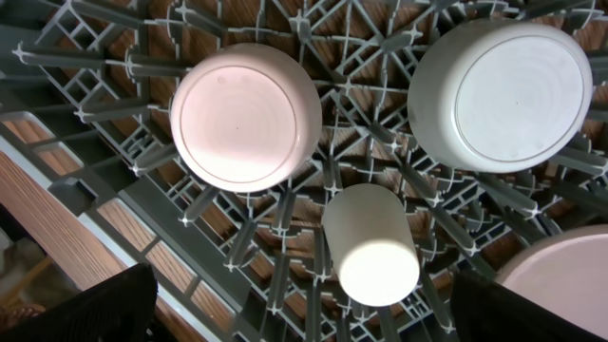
* **the white cup at <368, 234> span across (centimetres):** 6.0
* **the white cup at <368, 234> length (centimetres):** 10.0
